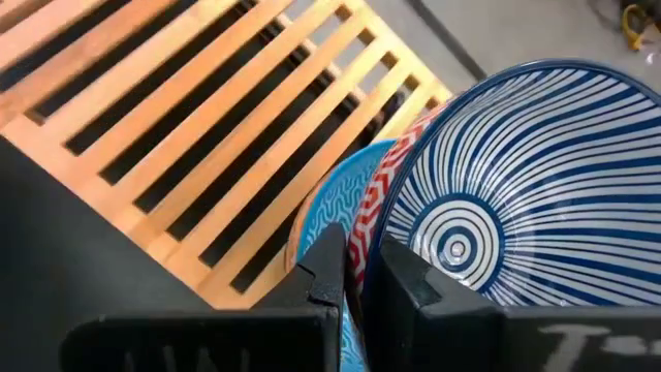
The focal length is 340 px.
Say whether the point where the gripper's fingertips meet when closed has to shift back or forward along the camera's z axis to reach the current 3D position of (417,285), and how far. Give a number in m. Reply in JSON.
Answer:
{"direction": "back", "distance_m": 0.043}

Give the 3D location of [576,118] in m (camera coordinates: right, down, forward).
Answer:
(0.094, -0.025, 0.127)

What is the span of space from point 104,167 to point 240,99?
9.9 cm

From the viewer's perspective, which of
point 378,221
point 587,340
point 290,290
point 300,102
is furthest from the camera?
point 300,102

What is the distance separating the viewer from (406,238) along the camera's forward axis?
5.26 inches

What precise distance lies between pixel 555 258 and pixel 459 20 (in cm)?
180.9

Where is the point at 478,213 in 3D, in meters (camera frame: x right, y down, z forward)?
(0.064, 0.012, 0.143)

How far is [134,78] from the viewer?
21.9cm

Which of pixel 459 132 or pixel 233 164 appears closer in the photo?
pixel 459 132

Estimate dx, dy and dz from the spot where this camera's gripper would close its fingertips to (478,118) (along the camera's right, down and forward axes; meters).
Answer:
(0.044, -0.043, 0.014)

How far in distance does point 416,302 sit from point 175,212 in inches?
7.64

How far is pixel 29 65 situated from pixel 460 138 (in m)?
0.26

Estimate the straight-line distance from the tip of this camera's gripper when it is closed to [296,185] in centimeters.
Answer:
13.9

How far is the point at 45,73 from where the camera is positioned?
0.671ft

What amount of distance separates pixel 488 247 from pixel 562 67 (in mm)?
75

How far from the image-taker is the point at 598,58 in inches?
75.15

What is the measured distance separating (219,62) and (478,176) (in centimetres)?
19.1

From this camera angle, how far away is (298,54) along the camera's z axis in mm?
264

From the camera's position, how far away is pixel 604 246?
13.6 centimetres

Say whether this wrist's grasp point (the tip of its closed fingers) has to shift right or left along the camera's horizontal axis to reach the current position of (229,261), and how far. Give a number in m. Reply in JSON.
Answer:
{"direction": "left", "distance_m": 0.077}

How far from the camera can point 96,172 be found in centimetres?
20.6

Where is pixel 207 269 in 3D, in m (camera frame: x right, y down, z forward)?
(-0.080, 0.055, 0.218)

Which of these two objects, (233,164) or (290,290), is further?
(233,164)

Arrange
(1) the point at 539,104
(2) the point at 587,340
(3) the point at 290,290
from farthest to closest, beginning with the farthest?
(1) the point at 539,104
(3) the point at 290,290
(2) the point at 587,340

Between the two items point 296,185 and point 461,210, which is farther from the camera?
point 296,185

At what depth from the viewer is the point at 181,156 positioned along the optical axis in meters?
0.23

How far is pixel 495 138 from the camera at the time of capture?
0.13 m
